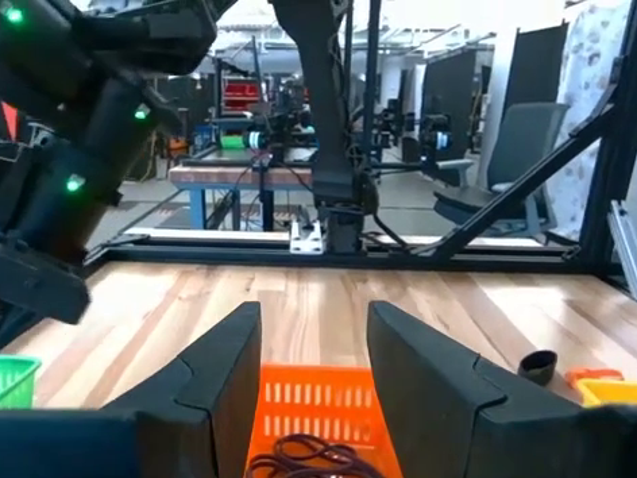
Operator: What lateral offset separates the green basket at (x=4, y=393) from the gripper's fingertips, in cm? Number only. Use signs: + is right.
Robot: -19.0
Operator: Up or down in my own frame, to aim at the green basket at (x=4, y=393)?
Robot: down
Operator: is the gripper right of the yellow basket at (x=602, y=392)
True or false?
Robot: false
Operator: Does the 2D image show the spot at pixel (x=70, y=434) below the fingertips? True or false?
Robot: true
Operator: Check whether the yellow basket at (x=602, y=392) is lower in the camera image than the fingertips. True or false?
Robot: true
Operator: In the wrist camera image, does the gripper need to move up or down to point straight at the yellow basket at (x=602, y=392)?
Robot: down
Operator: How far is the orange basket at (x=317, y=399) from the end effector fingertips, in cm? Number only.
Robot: 21.5
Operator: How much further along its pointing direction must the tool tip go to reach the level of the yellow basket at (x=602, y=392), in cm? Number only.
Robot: 14.1
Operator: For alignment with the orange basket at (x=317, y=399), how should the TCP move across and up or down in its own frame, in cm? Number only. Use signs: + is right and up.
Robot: (1.6, -14.9)
